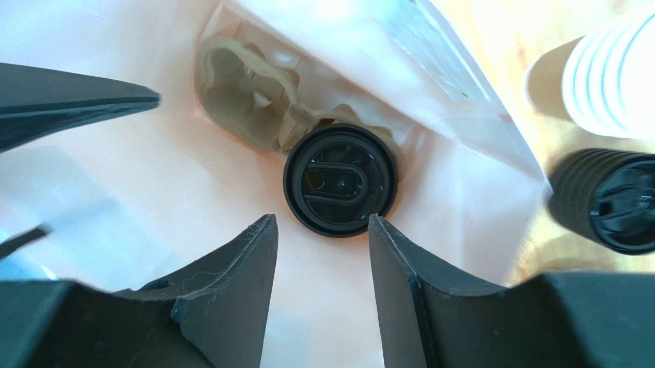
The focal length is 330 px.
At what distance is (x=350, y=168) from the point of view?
25.0 cm

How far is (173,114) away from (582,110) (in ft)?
1.09

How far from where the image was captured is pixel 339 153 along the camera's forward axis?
0.822 ft

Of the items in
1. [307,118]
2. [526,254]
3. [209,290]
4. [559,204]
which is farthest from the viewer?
[526,254]

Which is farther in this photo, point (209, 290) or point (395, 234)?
point (395, 234)

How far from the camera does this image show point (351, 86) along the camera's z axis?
0.35m

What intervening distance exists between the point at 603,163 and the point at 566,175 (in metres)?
0.03

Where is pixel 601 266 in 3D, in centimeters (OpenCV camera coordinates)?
(32.0, 9.6, 37.6)

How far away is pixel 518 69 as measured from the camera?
332 mm

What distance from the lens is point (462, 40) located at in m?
0.33

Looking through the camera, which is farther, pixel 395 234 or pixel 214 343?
pixel 395 234

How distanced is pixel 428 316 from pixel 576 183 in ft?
1.06

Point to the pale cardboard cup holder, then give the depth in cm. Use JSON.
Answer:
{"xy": [246, 115], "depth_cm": 32.9}

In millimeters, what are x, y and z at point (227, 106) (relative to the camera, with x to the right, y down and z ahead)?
(-94, -75, 324)

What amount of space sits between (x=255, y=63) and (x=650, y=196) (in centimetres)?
36.4

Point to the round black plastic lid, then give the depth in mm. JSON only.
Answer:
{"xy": [341, 180], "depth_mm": 253}

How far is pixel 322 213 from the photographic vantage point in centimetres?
25.5

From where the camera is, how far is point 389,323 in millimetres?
99

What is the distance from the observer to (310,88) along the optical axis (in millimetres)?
350
